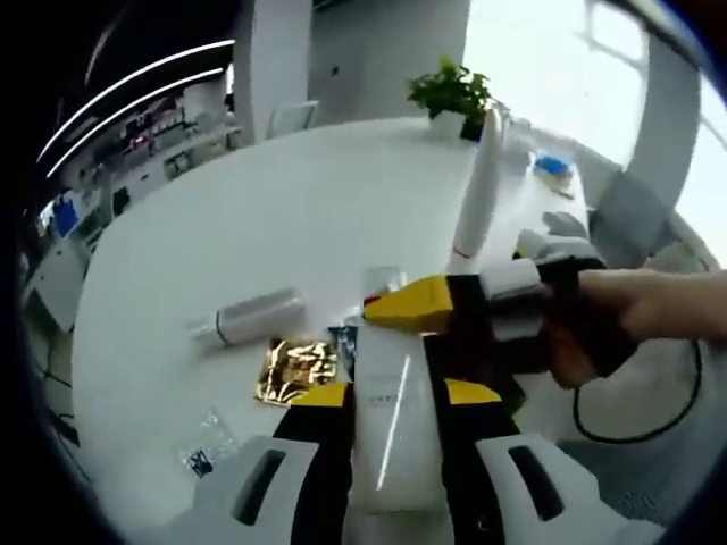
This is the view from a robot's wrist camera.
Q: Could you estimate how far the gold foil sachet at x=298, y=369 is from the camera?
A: approximately 17.8 cm
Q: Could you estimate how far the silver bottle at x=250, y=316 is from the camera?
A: approximately 18.0 cm
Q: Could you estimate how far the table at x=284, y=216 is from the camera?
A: approximately 34.3 cm
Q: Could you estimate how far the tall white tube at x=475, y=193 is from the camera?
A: approximately 19.3 cm
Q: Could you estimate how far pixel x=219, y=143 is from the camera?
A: approximately 290.7 cm
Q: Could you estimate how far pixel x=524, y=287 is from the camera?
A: approximately 10.7 cm
